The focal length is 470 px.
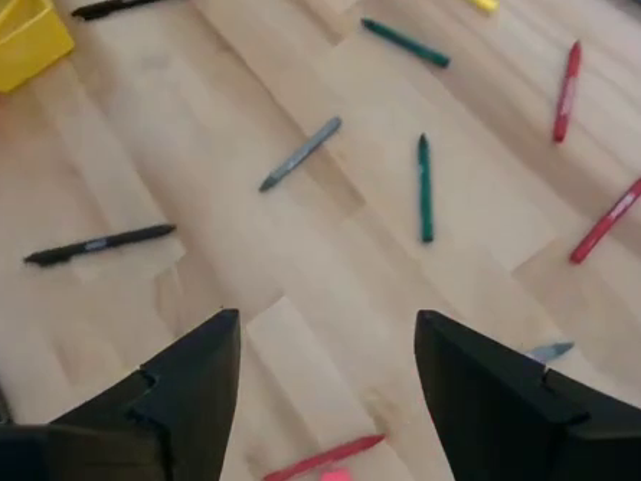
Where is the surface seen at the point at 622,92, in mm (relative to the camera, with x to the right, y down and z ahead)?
(228, -111, 367)

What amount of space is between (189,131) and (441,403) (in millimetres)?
376

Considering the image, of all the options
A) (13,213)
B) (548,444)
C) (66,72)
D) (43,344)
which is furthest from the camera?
(66,72)

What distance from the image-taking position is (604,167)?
1.156ft

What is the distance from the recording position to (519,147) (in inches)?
14.44

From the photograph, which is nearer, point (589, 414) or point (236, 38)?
point (589, 414)

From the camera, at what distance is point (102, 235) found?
1.305ft

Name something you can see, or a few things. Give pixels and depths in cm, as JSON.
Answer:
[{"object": "red crayon", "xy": [321, 458], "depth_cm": 31.6}]

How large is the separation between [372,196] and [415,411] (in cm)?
16.1

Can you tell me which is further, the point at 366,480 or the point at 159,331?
the point at 159,331

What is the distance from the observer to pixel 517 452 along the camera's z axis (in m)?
0.070

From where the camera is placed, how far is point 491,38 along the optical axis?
1.306ft

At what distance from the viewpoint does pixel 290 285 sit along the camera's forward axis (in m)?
0.360

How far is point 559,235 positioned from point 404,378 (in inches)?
5.91

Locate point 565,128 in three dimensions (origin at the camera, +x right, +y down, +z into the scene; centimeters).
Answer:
(18.3, -8.4, 36.2)

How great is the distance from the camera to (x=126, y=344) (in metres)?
0.365

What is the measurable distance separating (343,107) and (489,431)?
0.353 metres

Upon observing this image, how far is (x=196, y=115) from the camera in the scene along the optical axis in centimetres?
42.0
